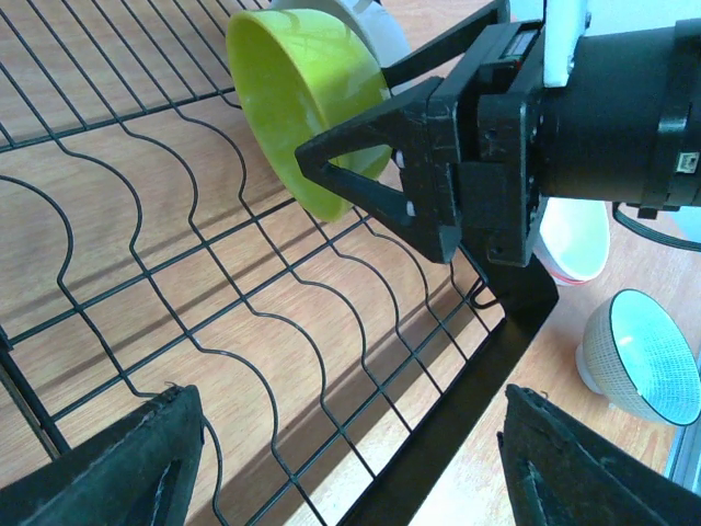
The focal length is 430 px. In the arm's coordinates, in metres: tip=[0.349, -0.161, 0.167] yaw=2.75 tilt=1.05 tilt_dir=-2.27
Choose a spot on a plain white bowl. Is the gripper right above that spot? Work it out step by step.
Plain white bowl: pixel (366, 16)
Where the gripper would land: (207, 460)
Error right in the picture ≈ 0.024 m
Error up in the picture ≈ 0.212 m
Picture right, in the arm's axes = (cos(yaw), sin(yaw)) = (cos(2.75), sin(2.75)) = (-0.924, 0.382)
Picture up, in the arm's axes = (-sin(yaw), cos(yaw)) = (-0.382, -0.924)
Move = error right · picture right + error up · picture up = 0.024 · (-0.924, 0.382) + 0.212 · (-0.382, -0.924) = (-0.103, -0.187) m
New position = tip + move = (0.349, -0.161) + (-0.103, -0.187) = (0.246, -0.348) m
Distance to move = √((-0.103)² + (-0.187)²) = 0.213 m
Lined up (within 0.02 m)? 0.213 ≥ 0.02, so no
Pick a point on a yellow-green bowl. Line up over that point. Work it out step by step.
Yellow-green bowl: pixel (305, 76)
Where the gripper would land: (207, 460)
Error right in the picture ≈ -0.010 m (as if seen from straight overhead; perspective puts the point's pixel right of the landing spot)
Error up in the picture ≈ 0.137 m
Picture right, in the arm's axes = (cos(yaw), sin(yaw)) = (cos(2.75), sin(2.75)) = (-0.924, 0.382)
Picture up, in the arm's axes = (-sin(yaw), cos(yaw)) = (-0.382, -0.924)
Move = error right · picture right + error up · picture up = -0.010 · (-0.924, 0.382) + 0.137 · (-0.382, -0.924) = (-0.043, -0.130) m
New position = tip + move = (0.349, -0.161) + (-0.043, -0.130) = (0.306, -0.291) m
Distance to move = √((-0.043)² + (-0.130)²) = 0.137 m
Already lined up (within 0.02 m)? 0.137 ≥ 0.02, so no
